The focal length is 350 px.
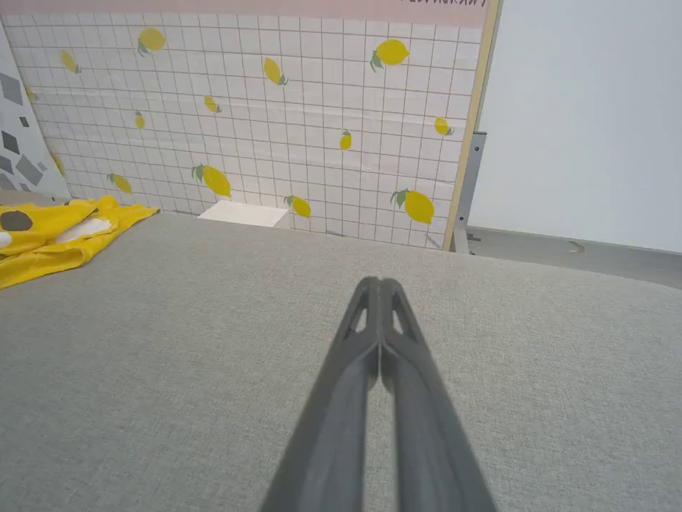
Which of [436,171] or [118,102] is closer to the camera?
[436,171]

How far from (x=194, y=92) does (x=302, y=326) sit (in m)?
0.845

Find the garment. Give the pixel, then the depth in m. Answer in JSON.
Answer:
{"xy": [5, 242], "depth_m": 0.377}

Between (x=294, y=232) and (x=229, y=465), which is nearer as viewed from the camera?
(x=229, y=465)

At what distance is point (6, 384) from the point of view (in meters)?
0.267

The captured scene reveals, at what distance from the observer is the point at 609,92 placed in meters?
0.830

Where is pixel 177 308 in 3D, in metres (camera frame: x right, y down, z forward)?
(-0.151, 0.049, 0.336)

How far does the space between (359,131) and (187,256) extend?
1.943 feet

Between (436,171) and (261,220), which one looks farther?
(261,220)

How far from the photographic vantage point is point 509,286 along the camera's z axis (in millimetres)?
382

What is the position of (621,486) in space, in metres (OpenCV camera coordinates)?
(0.182, 0.150, 0.208)

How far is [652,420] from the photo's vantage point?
0.245m

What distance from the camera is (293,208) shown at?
1.036 meters

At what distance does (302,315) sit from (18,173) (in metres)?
1.440

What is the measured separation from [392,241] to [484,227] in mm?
349

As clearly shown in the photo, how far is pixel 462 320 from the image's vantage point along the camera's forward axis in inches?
12.97

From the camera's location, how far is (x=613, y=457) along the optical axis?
0.223 m

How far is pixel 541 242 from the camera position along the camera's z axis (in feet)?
3.594
